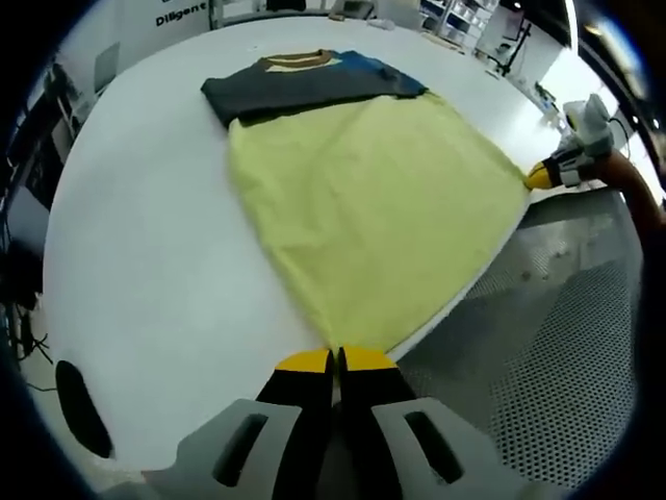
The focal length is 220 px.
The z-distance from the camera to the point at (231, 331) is 13.5cm.
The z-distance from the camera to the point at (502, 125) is 36.2cm.
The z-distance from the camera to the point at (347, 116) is 23.8cm.
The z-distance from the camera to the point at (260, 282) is 15.2cm.
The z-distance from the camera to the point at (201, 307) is 13.6cm.
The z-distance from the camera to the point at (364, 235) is 17.4cm.
